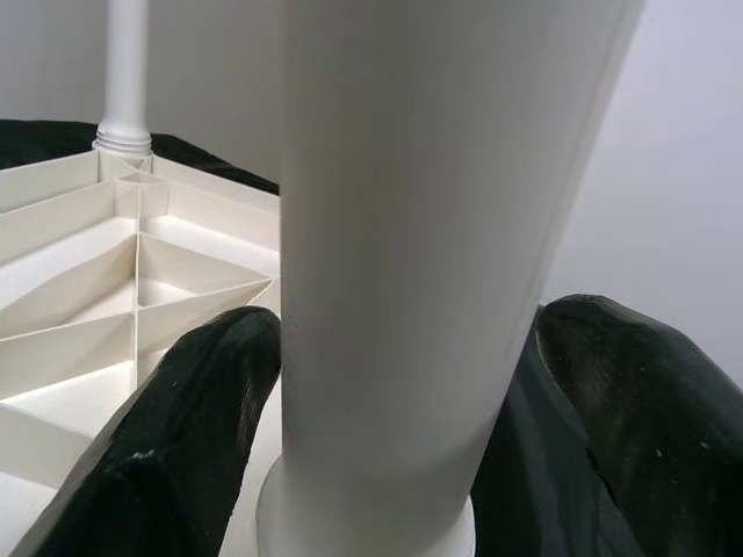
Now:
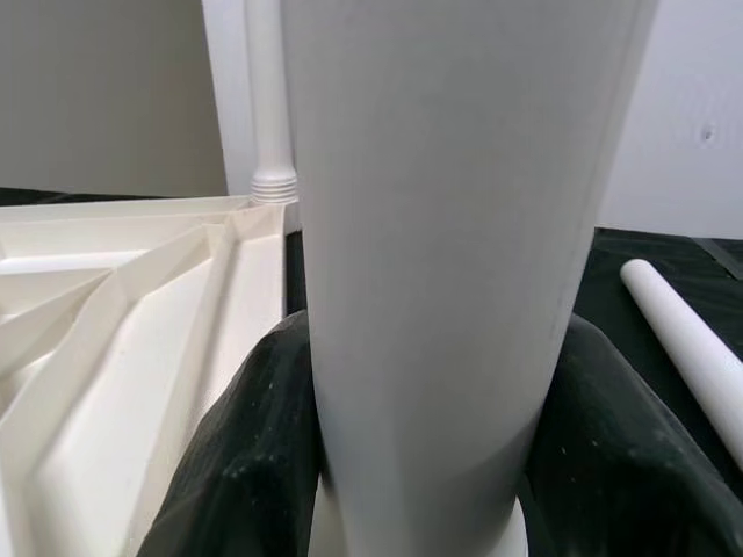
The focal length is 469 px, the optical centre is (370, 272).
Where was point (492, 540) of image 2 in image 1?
on the gripper
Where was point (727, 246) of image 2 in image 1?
out of view
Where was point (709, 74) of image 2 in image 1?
out of view
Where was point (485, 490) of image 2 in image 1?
on the gripper
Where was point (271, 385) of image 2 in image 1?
on the gripper
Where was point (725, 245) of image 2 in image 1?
out of view
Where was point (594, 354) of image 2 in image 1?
on the gripper
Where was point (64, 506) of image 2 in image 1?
out of view
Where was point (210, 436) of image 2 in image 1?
on the gripper
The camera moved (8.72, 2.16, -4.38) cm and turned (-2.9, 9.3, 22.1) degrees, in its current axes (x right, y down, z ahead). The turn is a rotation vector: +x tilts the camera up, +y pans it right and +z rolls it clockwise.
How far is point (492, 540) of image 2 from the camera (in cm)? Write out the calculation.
Match in image 1: it moves with the camera, so can't triangulate
Depth by eye ≈ 7.1 cm
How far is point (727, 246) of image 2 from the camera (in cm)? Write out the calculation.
Match in image 1: out of view, so can't triangulate
Depth by eye ≈ 46.5 cm
